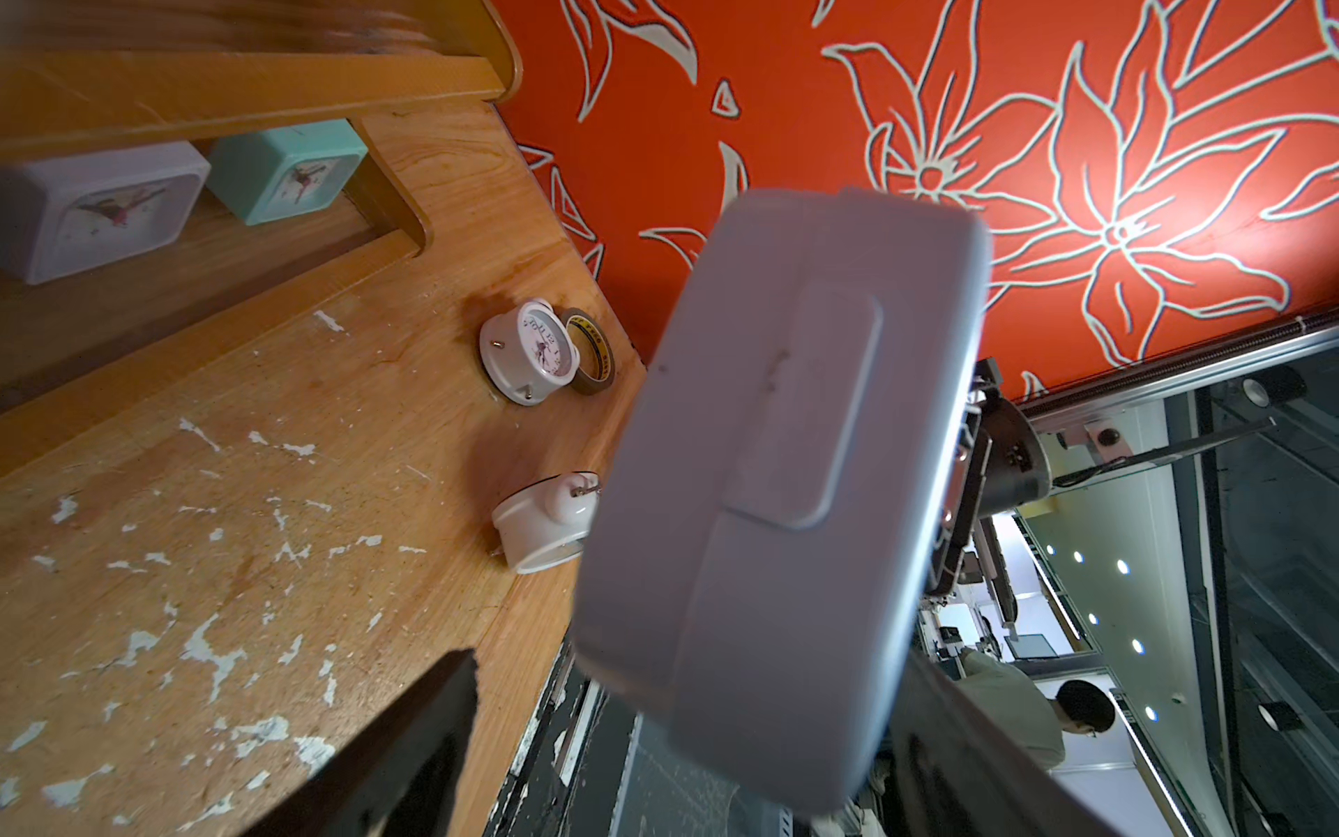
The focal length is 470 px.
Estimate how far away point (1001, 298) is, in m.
0.657
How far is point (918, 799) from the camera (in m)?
0.076
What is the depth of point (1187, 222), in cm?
57.3
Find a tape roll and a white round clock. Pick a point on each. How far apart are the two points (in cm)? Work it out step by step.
Tape roll: pixel (593, 379), depth ≈ 58.1 cm
White round clock: pixel (527, 350), depth ≈ 41.9 cm
Difference in the image plane ≈ 3.4 cm
Depth difference = 58.1 - 41.9 = 16.2 cm
Total distance = √(difference in the image plane² + depth difference²) = √(3.4² + 16.2²) = 16.6 cm
